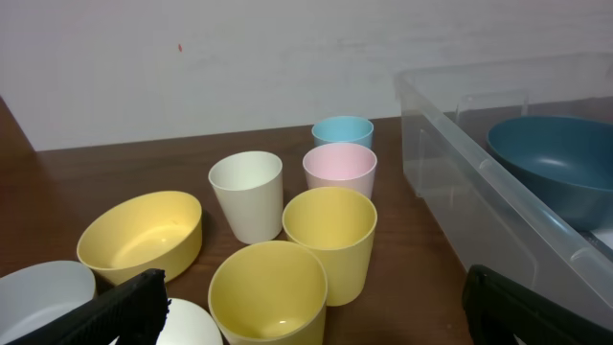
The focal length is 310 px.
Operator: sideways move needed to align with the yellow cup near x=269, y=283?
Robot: 3.0 centimeters to the left or so.
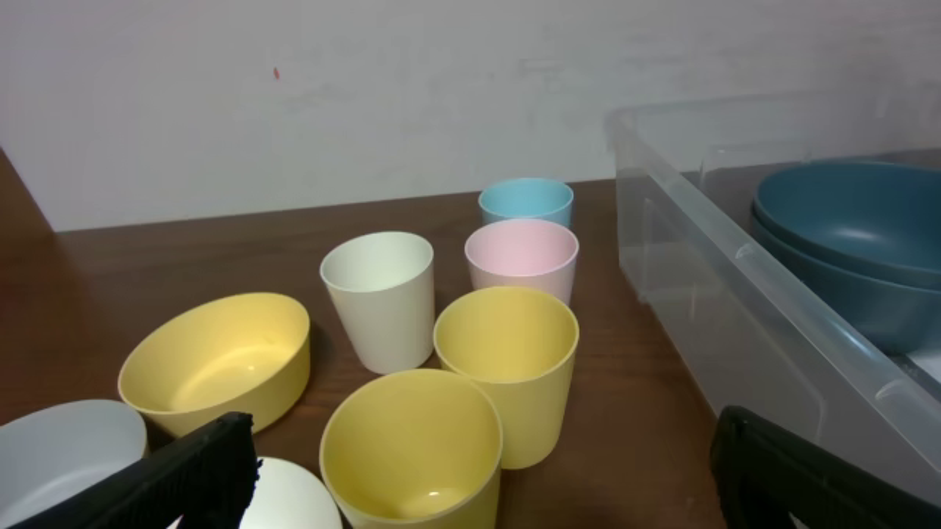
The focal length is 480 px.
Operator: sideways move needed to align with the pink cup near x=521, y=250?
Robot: 3.5 centimeters to the right or so.
